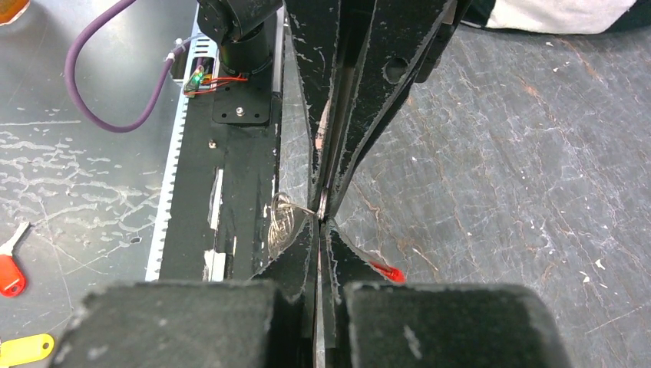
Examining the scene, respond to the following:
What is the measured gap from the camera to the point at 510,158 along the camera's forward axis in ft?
1.32

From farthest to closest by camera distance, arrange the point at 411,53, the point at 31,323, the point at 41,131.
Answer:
1. the point at 41,131
2. the point at 31,323
3. the point at 411,53

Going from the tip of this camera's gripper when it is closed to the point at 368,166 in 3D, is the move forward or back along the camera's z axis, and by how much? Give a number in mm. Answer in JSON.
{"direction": "forward", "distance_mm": 243}

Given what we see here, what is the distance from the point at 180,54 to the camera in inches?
17.61

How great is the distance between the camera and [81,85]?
16.63 inches

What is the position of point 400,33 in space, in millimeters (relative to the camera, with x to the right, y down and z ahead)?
(24, -47, 102)

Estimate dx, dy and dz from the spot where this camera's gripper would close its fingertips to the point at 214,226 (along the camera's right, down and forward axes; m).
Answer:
(-0.116, 0.028, 0.208)

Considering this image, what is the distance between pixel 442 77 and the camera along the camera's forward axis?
445 mm

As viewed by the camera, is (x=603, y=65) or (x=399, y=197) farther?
(x=603, y=65)

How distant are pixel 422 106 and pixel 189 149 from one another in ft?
0.97

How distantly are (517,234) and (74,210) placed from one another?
1.600 ft

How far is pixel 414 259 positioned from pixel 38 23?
59.1 centimetres

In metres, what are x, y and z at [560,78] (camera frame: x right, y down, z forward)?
(0.325, -0.146, 0.451)

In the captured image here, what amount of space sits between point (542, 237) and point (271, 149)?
0.32 meters

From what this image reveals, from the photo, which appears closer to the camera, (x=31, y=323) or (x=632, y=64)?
(x=31, y=323)

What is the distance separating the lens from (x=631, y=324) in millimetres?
333

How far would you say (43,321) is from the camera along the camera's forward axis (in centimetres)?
31.7

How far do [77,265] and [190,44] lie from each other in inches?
12.17

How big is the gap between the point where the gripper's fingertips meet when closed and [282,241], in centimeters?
21.4

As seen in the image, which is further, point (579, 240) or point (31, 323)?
point (579, 240)

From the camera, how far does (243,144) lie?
0.40 meters

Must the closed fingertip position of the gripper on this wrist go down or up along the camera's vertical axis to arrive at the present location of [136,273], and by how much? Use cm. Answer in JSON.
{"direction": "down", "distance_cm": 7.4}

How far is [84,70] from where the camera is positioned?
432mm

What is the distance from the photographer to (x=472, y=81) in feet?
1.46

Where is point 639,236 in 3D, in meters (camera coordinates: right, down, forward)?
(0.353, 0.058, 0.368)

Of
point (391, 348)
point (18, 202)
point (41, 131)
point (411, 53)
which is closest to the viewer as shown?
point (391, 348)

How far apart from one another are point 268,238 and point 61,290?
209 millimetres
